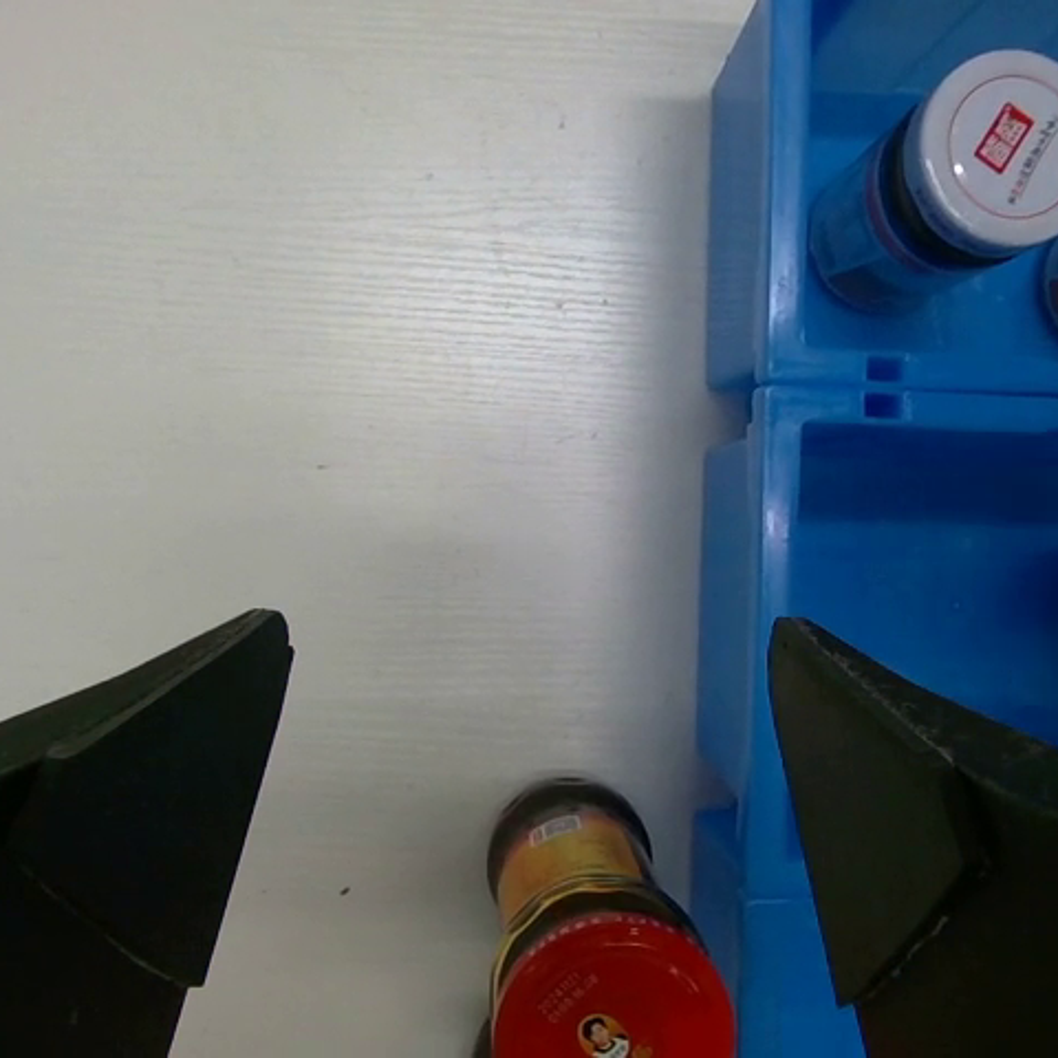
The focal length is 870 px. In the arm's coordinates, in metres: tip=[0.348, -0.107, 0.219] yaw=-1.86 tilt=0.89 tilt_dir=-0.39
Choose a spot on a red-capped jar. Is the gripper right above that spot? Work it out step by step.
Red-capped jar: at (600, 1003)
Spot straight below the gripper: (482, 580)
Offset right in the picture ≈ 0.027 m
Offset up in the picture ≈ -0.107 m
Picture right, in the arm's axes = (cos(yaw), sin(yaw)) = (cos(-1.86), sin(-1.86)) = (-0.285, -0.958)
Picture up, in the arm's axes = (-sin(yaw), cos(yaw)) = (0.958, -0.285)
Move = offset right × picture right + offset up × picture up = 0.027 × (-0.285, -0.958) + (-0.107) × (0.958, -0.285) = (-0.110, 0.005) m
Goal = tip + move = (0.348, -0.107) + (-0.110, 0.005) = (0.238, -0.102) m
Length of the move = √((-0.110)² + 0.005²) = 0.110 m
Lined up (within 0.02 m)? 0.110 ≥ 0.02, so no
